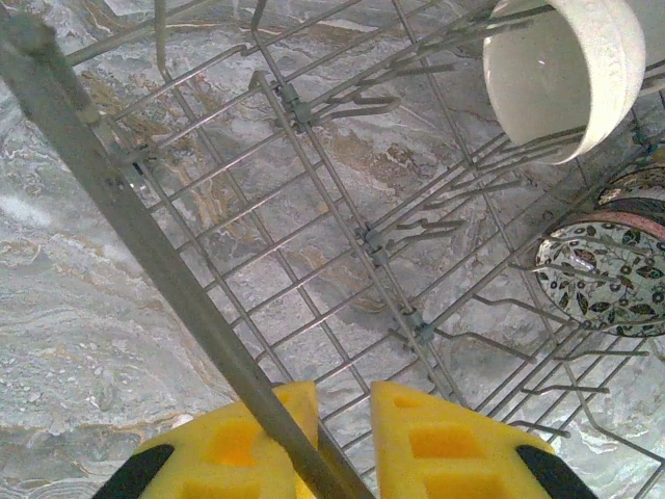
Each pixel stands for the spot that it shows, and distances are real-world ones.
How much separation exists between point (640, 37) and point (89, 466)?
435 mm

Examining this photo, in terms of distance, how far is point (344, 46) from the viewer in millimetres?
321

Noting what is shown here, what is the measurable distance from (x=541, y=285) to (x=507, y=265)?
0.042 m

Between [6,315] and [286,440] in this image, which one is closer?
[286,440]

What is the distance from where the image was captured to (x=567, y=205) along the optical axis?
0.412 metres

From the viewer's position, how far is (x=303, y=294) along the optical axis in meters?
0.317

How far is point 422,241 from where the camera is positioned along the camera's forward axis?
1.162 feet

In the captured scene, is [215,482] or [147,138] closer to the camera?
[215,482]

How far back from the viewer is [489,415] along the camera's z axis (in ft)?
1.275

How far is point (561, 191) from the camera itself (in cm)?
41.0

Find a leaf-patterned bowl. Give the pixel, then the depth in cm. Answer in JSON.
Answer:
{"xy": [603, 276], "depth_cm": 37.2}

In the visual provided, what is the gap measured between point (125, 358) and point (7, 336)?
6.8 centimetres

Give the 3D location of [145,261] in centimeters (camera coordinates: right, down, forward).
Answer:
(-2.8, 0.2, 6.0)

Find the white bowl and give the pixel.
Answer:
(561, 73)

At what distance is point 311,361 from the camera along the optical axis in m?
0.321

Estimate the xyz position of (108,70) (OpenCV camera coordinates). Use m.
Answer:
(-0.150, -0.118, 0.264)

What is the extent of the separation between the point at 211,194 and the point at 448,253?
0.207 meters

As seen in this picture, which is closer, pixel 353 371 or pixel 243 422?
pixel 243 422

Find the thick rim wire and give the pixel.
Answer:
(156, 250)

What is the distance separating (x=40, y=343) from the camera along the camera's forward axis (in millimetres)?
256
